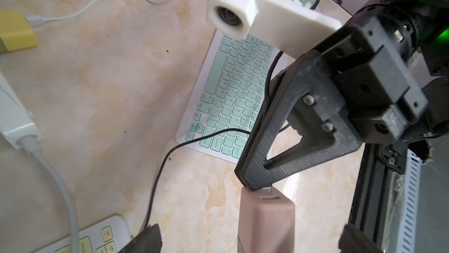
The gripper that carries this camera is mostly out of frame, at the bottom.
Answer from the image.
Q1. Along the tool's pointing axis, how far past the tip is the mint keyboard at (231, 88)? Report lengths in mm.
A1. 270 mm

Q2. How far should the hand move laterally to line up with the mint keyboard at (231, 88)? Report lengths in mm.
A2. Left: 27 mm

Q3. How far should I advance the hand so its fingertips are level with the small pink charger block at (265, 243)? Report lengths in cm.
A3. 0.5 cm

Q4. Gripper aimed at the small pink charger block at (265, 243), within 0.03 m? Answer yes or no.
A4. Yes

